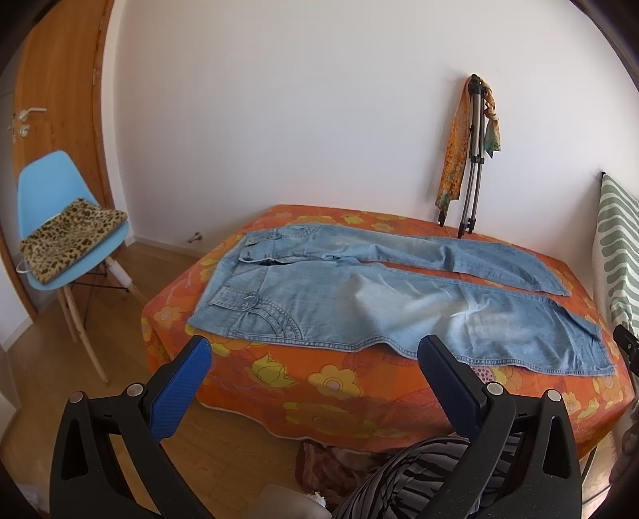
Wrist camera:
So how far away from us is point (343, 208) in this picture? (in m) 0.859 m.
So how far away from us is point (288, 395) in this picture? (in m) 0.340 m.
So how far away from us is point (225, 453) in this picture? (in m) 0.468 m.
